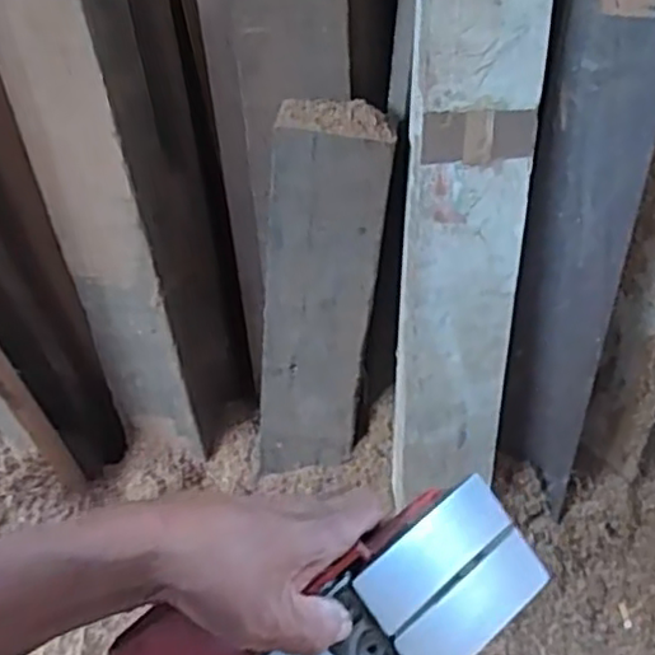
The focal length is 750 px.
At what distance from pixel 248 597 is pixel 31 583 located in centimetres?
10.6

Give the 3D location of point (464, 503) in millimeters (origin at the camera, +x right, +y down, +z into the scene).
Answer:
(82, 99, 445)

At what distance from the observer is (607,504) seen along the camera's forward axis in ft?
3.55

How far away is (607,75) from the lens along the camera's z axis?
0.70 meters

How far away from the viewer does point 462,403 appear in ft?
3.02

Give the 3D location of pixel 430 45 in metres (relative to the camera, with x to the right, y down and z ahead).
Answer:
(0.098, -0.270, 0.676)

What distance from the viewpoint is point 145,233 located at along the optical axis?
84.6 centimetres

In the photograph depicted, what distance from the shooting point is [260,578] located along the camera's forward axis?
39.5cm

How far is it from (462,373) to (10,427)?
0.53 m

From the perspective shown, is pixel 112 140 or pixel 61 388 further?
pixel 61 388

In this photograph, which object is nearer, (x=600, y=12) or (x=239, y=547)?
(x=239, y=547)

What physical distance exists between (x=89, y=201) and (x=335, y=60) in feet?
1.01

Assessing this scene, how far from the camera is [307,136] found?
0.75m

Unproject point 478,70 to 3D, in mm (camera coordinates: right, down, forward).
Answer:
(146, -249, 683)

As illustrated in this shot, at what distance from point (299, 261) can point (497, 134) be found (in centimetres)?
26.4

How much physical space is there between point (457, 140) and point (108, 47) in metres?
0.34

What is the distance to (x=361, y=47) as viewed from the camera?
764 mm

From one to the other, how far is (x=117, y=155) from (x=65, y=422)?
0.42m

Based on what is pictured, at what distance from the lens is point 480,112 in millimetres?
711

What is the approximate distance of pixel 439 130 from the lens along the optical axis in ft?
2.35

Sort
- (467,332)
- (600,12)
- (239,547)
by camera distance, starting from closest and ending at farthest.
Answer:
(239,547), (600,12), (467,332)

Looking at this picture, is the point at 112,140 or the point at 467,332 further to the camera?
the point at 467,332

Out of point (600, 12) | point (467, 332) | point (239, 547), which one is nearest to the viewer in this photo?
point (239, 547)
